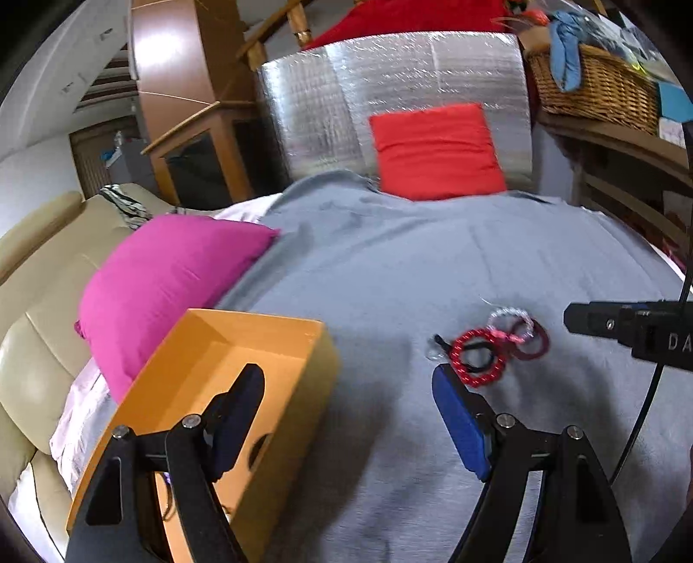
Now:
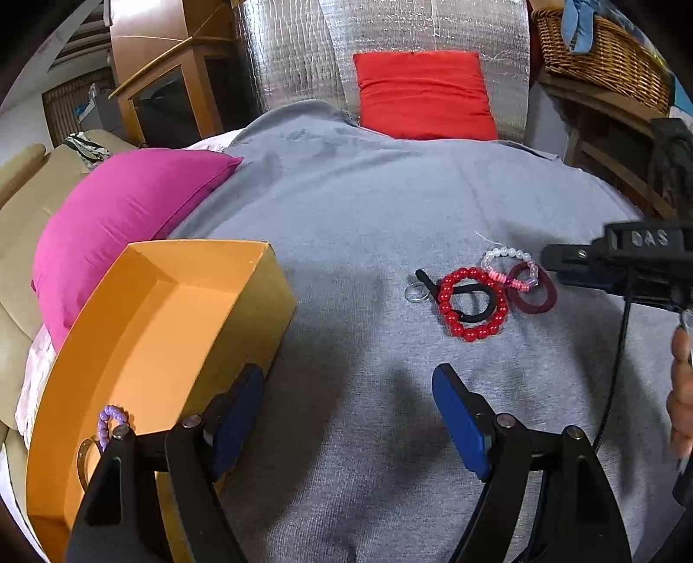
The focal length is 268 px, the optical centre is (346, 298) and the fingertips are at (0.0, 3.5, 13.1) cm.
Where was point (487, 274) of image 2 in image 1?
[491, 332]
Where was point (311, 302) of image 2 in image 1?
[350, 364]
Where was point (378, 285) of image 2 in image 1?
[404, 347]
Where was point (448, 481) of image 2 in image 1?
[462, 489]
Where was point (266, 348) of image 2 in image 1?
[318, 403]
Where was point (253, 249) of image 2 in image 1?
[309, 326]
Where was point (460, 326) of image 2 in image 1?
[468, 376]
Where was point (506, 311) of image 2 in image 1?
[505, 361]
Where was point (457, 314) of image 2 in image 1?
[465, 367]
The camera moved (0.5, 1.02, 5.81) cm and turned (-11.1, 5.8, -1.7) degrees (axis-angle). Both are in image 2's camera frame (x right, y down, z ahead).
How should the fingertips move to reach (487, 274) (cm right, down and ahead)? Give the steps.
Same point in image 1: (491, 332)
Lens distortion: too large to triangulate
Depth by eye ≈ 19.3 cm
Right of the camera ≈ 11.4 cm
Down from the camera ≈ -1.9 cm
Offset = (right, down, depth) - fingertips = (11.4, -1.9, 19.3) - (0.0, 3.5, 13.1) = (11.4, -5.4, 6.2) cm
Is that point where the fingertips would close? no
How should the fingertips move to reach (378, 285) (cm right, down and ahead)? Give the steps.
Same point in image 1: (404, 347)
Lens distortion: too large to triangulate
Depth by eye ≈ 21.6 cm
Right of the camera = (x - centre x) * depth / focal length = (378 - 346) * 21.6 / 268 = 2.6 cm
Down from the camera = (y - centre y) * depth / focal length = (285 - 298) * 21.6 / 268 = -1.0 cm
Offset = (right, down, depth) - fingertips = (2.6, -1.0, 21.6) - (0.0, 3.5, 13.1) = (2.6, -4.5, 8.5) cm
Is that point where the fingertips would close? no
